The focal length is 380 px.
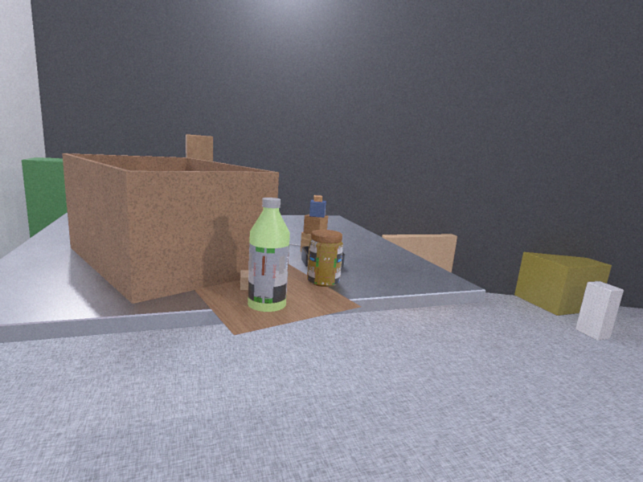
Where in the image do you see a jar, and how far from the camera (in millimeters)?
[325, 258], 768 millimeters

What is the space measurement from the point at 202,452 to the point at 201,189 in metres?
1.11

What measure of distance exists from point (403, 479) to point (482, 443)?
0.41m

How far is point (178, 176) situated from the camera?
0.65 meters

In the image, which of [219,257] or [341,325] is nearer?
[219,257]

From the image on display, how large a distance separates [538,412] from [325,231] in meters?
1.57

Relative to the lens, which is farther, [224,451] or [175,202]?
[224,451]

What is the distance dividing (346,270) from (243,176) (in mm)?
331

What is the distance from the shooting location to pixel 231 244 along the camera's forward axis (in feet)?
2.49

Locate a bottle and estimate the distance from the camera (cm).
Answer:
(268,259), 63.2 cm

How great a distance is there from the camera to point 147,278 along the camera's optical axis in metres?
0.65

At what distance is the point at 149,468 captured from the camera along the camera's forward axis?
50.99 inches

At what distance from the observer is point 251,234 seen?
25.06 inches

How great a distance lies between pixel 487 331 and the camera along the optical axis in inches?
99.00

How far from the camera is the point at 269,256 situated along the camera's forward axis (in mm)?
631

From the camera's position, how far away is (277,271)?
25.31 inches

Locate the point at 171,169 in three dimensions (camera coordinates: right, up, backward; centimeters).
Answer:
(-40.4, 19.2, -103.6)

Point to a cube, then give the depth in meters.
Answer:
(317,209), 0.981 meters

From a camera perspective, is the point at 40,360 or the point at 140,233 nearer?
the point at 140,233

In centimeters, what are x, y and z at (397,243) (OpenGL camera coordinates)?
(53.3, -2.0, -269.8)
